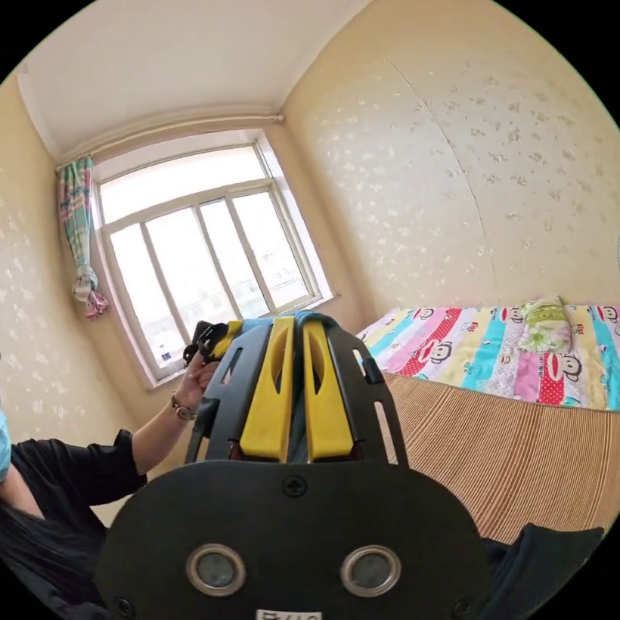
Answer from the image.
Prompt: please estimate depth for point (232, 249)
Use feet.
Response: 5.1 feet

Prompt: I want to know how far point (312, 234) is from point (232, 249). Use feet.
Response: 2.1 feet

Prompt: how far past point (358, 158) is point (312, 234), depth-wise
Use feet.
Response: 1.4 feet

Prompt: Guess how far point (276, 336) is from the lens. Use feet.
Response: 0.3 feet

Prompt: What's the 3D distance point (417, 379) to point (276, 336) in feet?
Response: 2.7 feet

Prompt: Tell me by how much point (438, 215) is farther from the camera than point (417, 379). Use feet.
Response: 0.9 feet

